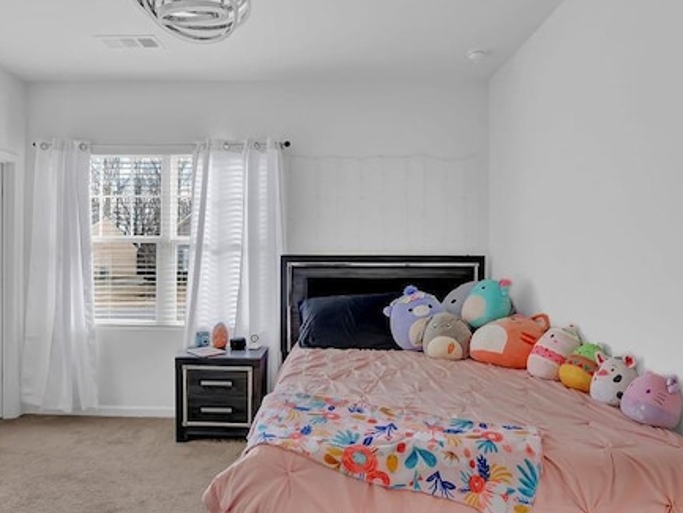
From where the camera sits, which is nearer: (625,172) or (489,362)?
(625,172)

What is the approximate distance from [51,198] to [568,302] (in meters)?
3.64

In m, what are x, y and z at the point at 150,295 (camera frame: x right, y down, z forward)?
(-1.47, 0.30, 4.63)

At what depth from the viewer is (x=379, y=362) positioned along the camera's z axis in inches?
131

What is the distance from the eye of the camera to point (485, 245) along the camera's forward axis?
14.9 feet

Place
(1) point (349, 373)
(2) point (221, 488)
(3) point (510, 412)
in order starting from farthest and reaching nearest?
(1) point (349, 373)
(3) point (510, 412)
(2) point (221, 488)

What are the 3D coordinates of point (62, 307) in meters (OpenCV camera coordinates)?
(-2.06, 0.37, 4.42)

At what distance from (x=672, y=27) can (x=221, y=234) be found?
10.3ft

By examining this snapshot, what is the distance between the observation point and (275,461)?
5.97ft

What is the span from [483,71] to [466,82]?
21 cm

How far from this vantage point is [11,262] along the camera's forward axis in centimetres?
444

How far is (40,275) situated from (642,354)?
3996 mm

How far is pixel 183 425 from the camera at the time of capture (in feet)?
13.2

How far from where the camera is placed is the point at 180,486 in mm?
3209

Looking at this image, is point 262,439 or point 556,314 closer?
point 262,439

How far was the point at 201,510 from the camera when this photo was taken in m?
2.91

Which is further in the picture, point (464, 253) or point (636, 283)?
point (464, 253)

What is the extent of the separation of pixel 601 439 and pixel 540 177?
6.06 feet

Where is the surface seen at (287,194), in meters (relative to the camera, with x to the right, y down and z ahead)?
(-0.40, -0.46, 4.56)

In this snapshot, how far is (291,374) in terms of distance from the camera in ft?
9.97

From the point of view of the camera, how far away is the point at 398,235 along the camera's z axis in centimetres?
453

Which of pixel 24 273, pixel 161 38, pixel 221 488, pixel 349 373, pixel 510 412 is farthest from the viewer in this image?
pixel 24 273

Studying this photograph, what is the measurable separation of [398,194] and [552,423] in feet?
8.67
